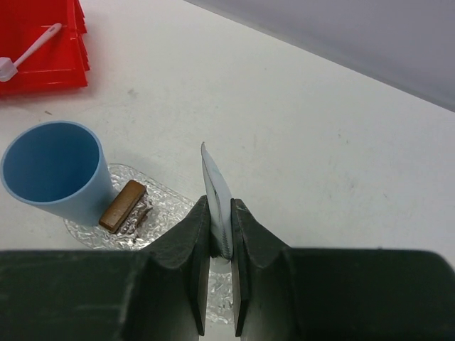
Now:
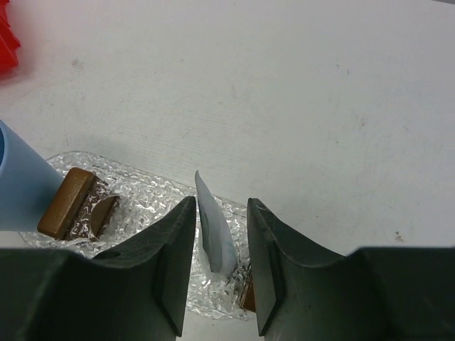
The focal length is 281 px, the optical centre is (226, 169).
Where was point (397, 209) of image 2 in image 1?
hidden
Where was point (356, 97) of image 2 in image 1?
[350, 163]
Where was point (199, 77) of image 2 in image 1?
[229, 123]
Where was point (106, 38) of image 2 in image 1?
[159, 76]
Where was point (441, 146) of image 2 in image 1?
[411, 215]
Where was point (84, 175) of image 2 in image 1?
[139, 187]
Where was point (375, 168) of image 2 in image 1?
[357, 222]
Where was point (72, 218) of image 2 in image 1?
[125, 218]
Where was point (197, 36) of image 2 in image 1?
[233, 90]
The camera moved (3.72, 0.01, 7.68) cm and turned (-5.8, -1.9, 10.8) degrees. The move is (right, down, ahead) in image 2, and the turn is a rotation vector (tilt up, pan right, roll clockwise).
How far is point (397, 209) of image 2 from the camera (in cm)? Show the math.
Same point in image 1: hidden, so can't triangulate
Depth ≈ 31.1 cm
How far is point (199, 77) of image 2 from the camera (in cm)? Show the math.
Same point in image 1: (229, 123)
Lens distortion: small
With the camera's turn undone = (229, 123) rotated by (5.8, 1.9, -10.8) degrees = (227, 93)
Disparity in x = 227 − 199 = 28 px
Pixels from centre = 227 − 226 = 1 px
Depth = (focal length × move right − pixels from centre × move ahead) / disparity = (281 × 3.72 − 1 × 7.68) / 28 = (1045.32 − 7.68) / 28 = 1037.64 / 28 = 37.1 cm
